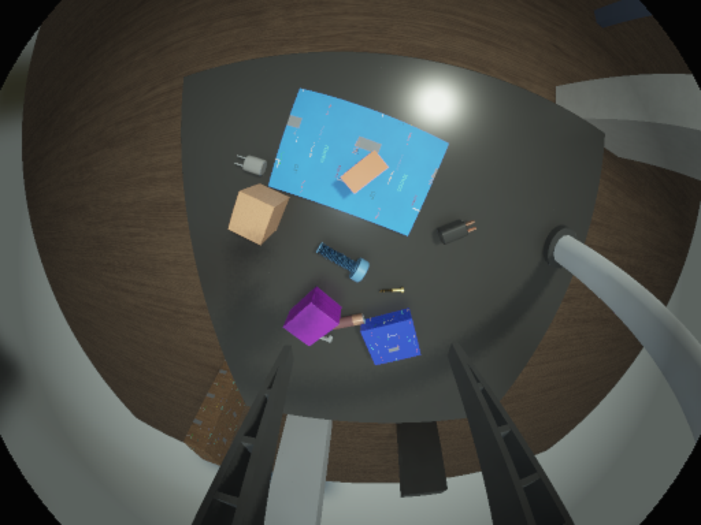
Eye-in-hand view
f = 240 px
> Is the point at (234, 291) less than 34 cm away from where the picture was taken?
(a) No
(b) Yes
(a) No
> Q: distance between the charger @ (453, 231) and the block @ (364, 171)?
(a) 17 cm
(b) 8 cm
(a) 17 cm
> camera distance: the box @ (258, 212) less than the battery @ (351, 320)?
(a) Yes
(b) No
(a) Yes
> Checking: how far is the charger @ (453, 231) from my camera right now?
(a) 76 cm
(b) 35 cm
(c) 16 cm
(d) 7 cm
(b) 35 cm
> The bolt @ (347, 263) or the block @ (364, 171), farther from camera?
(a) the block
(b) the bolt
(b) the bolt
